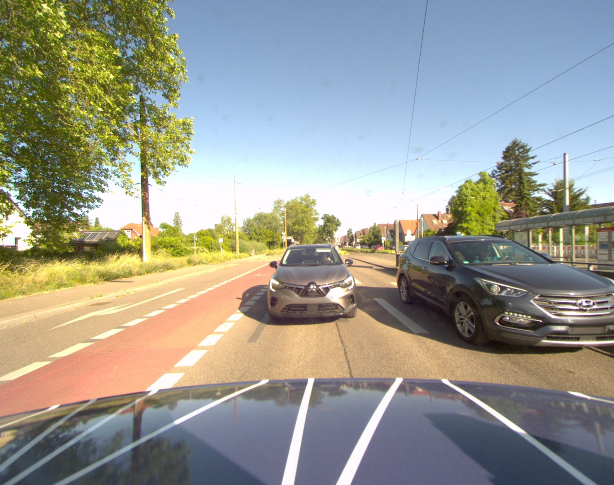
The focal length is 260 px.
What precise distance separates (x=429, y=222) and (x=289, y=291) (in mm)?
73125

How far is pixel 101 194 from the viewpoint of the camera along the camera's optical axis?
1302 cm

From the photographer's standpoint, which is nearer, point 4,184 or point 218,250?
point 4,184

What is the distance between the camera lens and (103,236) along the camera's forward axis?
32388mm

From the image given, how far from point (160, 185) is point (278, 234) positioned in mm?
49990

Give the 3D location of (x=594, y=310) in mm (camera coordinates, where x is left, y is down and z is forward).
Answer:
(-3385, 800, 2980)

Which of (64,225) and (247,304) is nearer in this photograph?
(247,304)

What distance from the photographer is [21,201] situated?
47.5ft

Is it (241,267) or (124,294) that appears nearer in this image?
(124,294)

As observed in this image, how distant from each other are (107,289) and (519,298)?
42.0ft

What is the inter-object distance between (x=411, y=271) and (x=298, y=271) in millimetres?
2627

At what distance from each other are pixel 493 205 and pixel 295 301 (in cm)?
4580

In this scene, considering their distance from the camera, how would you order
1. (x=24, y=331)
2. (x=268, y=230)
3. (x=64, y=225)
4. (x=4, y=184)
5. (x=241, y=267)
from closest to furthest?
(x=24, y=331) < (x=4, y=184) < (x=64, y=225) < (x=241, y=267) < (x=268, y=230)

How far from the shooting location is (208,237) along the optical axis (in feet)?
119

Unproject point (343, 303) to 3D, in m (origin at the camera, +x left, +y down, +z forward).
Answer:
(-0.66, 1.11, 4.66)

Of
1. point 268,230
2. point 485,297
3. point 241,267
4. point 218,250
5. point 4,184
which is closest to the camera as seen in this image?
point 485,297

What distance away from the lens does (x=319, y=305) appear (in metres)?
4.56

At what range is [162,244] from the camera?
86.6ft

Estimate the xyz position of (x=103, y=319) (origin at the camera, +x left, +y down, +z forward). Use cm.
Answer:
(506, 192, 652)

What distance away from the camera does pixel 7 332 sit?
5733 millimetres

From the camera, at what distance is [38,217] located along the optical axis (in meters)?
14.5

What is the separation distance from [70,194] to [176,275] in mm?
5955

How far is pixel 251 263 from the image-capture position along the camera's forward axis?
79.5ft
